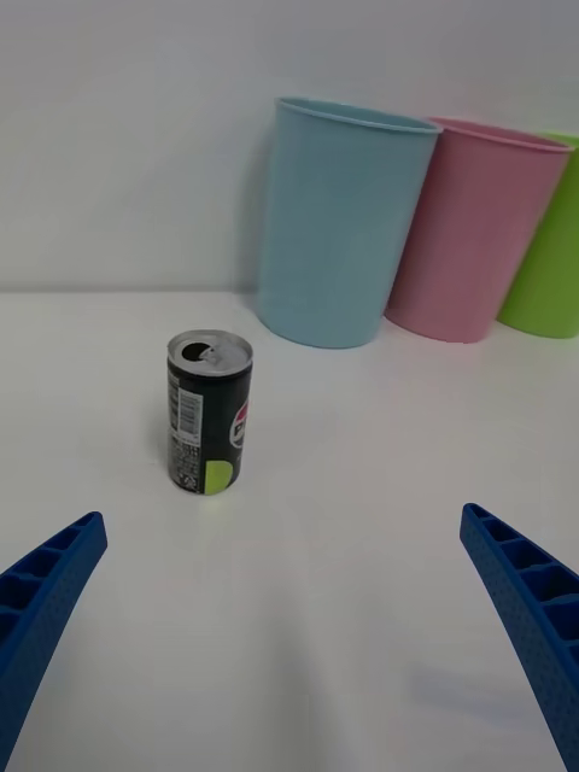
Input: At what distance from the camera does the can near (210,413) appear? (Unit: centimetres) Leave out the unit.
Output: 28.7
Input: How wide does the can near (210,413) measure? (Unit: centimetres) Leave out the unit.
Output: 5.0
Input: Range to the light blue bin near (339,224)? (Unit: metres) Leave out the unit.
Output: 0.443
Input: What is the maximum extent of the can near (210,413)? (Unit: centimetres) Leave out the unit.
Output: 11.3
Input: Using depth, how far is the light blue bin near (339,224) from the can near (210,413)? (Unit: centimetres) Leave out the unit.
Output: 24.8
